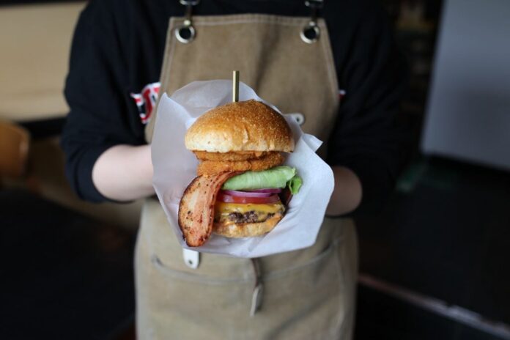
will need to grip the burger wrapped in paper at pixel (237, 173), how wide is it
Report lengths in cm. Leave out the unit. 12.2
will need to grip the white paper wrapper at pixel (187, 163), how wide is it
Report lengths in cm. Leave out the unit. 21.1
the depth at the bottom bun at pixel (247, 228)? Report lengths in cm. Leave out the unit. 77.1
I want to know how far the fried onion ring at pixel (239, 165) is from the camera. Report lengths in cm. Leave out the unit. 74.1
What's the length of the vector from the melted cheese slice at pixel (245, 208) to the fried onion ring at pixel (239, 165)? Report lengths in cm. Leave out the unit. 5.4
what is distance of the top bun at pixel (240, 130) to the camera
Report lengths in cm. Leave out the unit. 72.3
